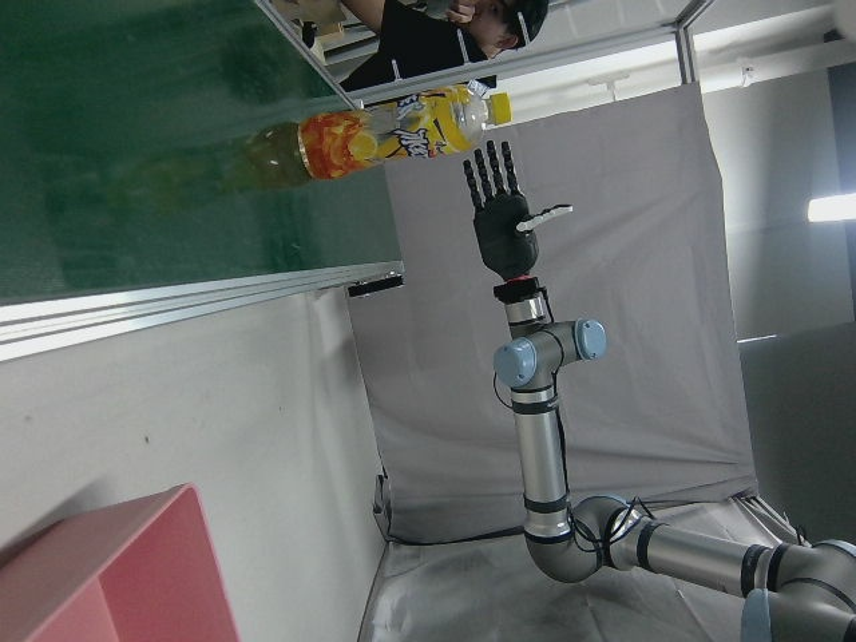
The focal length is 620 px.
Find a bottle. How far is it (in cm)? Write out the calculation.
Location: (432, 123)
Edges: (399, 99), (411, 156)
Size in pixels = √((411 - 399)² + (156 - 99)²) = 58 px
Actual size ≈ 5.8 cm
Depth = focal length · actual size / size in pixels = 620 · 5.8 / 58 = 62.0 cm
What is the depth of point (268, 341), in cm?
98.2
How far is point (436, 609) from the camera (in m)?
1.262
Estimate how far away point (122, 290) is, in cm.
27.5
